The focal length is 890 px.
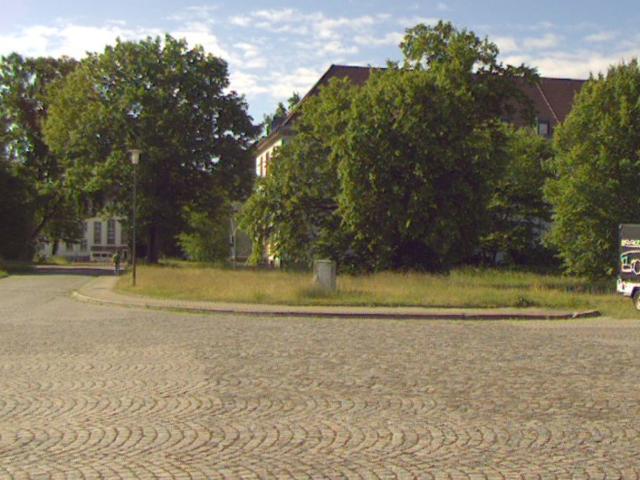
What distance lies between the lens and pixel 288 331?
52.4 feet

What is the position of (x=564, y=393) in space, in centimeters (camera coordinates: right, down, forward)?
(258, 156, 943)

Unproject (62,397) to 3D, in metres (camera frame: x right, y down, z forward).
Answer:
(-2.57, 1.50, 8.83)

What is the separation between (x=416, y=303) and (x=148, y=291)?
10.3 m

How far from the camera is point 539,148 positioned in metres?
65.9

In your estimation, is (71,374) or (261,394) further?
(71,374)

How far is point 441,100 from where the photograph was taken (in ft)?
137

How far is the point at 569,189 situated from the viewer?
4992 cm

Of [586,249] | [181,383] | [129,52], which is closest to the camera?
[181,383]

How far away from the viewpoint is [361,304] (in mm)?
23597

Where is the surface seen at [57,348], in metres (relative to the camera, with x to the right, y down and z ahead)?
(-3.84, 1.52, 12.98)

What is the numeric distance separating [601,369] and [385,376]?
3064mm

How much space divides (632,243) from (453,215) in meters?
18.2

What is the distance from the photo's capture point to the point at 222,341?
14006 mm

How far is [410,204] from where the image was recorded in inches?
1540

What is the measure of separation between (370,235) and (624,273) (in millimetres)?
16016

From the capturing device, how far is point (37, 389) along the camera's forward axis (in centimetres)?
923

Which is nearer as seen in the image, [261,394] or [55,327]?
[261,394]

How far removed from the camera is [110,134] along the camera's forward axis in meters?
77.2

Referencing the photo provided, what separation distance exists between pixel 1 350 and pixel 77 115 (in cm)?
6163

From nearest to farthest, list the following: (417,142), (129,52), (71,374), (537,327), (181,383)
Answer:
(181,383) → (71,374) → (537,327) → (417,142) → (129,52)

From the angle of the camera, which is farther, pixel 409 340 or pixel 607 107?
pixel 607 107

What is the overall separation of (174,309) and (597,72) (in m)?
38.3
